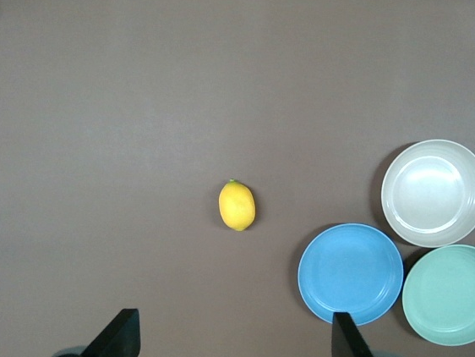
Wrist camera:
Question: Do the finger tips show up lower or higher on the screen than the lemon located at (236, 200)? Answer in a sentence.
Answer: In the photo, the finger tips appear lower than the lemon located at (236, 200).

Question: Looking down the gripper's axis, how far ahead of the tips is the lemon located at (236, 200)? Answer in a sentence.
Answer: Along the gripper's pointing direction, the lemon located at (236, 200) lies ahead of the fingertips by 401 mm.

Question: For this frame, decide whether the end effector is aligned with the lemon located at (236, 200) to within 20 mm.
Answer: No.

